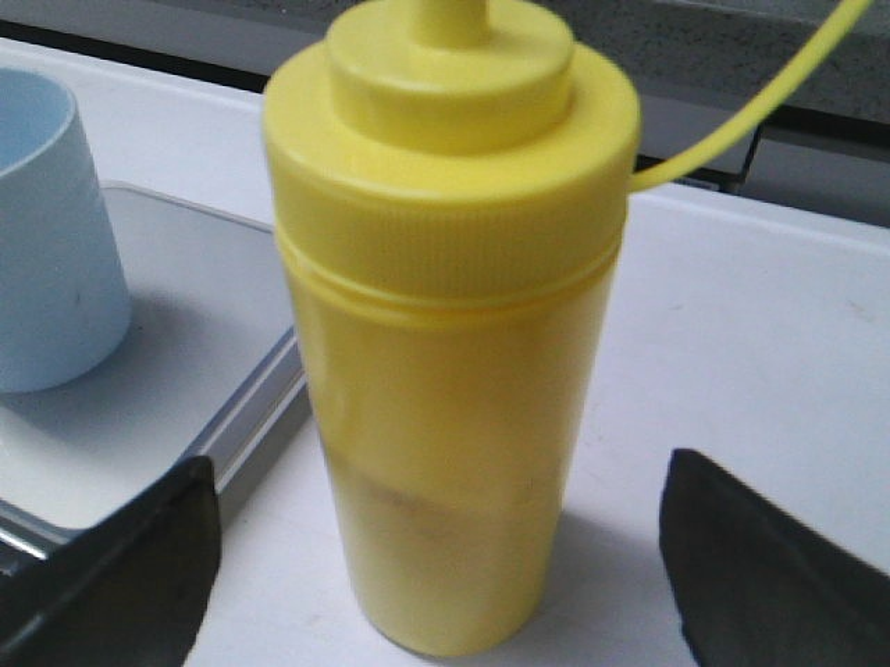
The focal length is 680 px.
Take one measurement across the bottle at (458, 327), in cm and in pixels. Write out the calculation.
True span ≈ 5.4 cm
Opposite edges: (298, 327), (598, 327)
Span in the image = 598 - 298 = 300 px
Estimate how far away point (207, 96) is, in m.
0.450
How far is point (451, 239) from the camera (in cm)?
9.4
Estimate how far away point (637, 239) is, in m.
0.346
